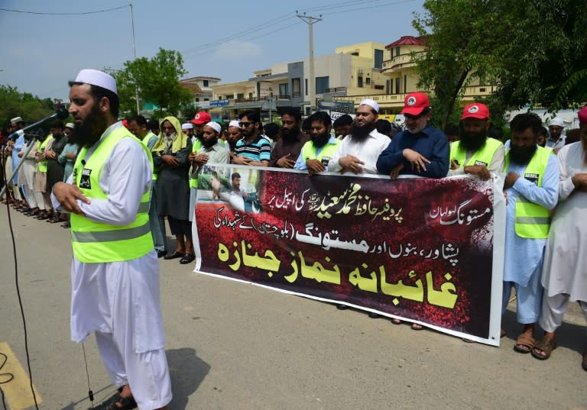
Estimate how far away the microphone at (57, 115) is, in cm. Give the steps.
Edges: (10, 139), (67, 108)
True size parallel to the image plane ≈ 35.2 cm
Size in pixels = √((67 − 10)² + (139 − 108)²) = 65 px
Focal length ≈ 450 px
Distance = focal length × true size / size in pixels = 450 × 35.2 / 65 = 243.7 cm
